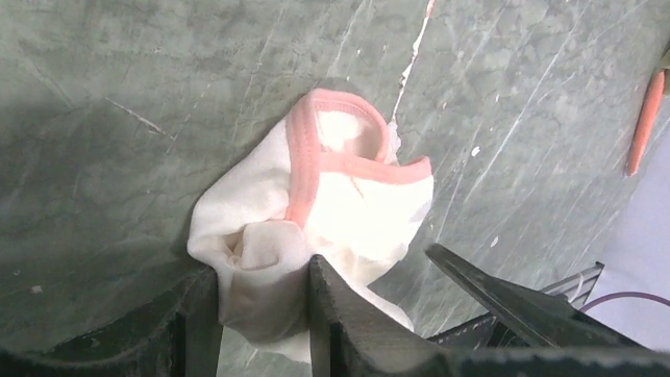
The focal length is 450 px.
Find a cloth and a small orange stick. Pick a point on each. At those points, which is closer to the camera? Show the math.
Cloth: at (318, 195), depth ≈ 15.6 cm
Small orange stick: at (655, 85), depth ≈ 40.7 cm
Compare the depths: 15.6 < 40.7
Closer: cloth
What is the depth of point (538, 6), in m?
0.22
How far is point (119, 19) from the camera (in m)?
0.10
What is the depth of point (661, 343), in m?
0.62
